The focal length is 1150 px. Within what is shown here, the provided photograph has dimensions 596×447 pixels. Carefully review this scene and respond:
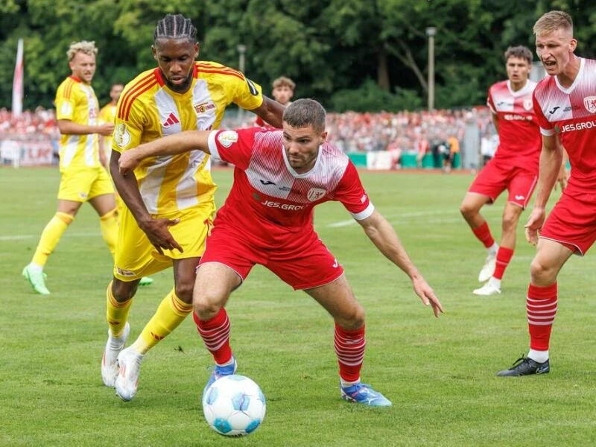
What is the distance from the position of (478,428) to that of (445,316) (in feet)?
13.3

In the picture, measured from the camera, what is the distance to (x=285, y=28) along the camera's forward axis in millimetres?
60156

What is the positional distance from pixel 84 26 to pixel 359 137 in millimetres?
25856

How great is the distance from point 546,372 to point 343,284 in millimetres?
1807

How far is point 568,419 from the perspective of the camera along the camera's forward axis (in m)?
6.23

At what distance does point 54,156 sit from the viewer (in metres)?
52.4

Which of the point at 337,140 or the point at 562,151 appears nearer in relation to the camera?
the point at 562,151

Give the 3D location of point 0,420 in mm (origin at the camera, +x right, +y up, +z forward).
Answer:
(-1621, -1073, 6273)

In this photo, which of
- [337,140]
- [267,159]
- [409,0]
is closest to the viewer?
[267,159]

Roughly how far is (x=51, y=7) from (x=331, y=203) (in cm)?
4782

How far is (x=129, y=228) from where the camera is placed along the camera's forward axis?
7336mm

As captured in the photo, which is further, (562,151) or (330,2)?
(330,2)

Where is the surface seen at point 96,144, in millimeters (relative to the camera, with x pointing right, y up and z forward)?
(-2210, 862, 12633)

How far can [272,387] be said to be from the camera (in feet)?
23.6

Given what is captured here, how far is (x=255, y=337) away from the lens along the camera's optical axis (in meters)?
9.07

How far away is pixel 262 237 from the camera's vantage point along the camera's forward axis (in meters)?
6.65

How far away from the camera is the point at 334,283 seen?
6.62 m

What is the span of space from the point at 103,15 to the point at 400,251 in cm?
6259

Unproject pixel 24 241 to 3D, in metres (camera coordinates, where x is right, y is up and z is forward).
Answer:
(-4.04, -0.27, 17.03)

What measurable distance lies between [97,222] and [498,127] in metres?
10.2

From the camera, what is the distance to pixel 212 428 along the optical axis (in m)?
5.76

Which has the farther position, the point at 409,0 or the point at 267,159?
the point at 409,0

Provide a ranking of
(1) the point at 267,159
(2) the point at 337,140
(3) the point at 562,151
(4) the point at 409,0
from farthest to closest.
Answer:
1. (4) the point at 409,0
2. (2) the point at 337,140
3. (3) the point at 562,151
4. (1) the point at 267,159
